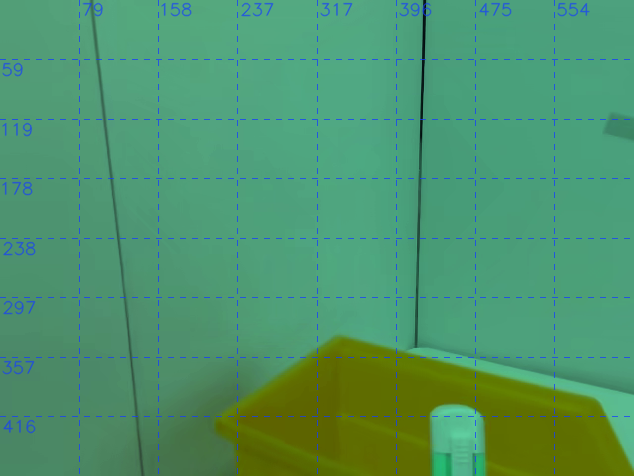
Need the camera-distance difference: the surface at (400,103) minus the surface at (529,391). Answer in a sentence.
The depth of the surface at (400,103) exceeds that of the surface at (529,391) by 238 mm.
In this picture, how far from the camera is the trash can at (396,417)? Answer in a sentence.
The trash can at (396,417) appears at a camera distance of 430 mm.
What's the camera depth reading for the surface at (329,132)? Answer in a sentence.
The depth of the surface at (329,132) is 522 mm.
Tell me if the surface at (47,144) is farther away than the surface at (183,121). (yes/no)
No.
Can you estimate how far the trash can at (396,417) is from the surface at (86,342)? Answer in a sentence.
A string stretched from the surface at (86,342) to the trash can at (396,417) would measure 216 mm.
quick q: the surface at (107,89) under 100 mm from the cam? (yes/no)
No.
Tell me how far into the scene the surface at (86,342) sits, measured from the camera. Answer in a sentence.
From where the picture was taken, the surface at (86,342) is about 358 mm away.
